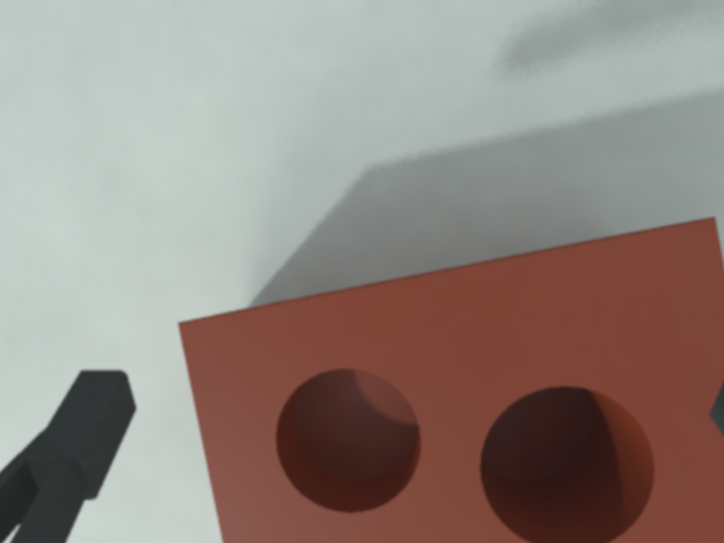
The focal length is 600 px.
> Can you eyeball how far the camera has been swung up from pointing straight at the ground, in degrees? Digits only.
4
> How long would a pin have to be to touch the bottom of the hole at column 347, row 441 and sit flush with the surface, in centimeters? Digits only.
2.5
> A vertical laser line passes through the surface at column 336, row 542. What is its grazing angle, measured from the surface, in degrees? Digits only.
90
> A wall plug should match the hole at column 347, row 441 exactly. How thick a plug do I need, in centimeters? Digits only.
3.8
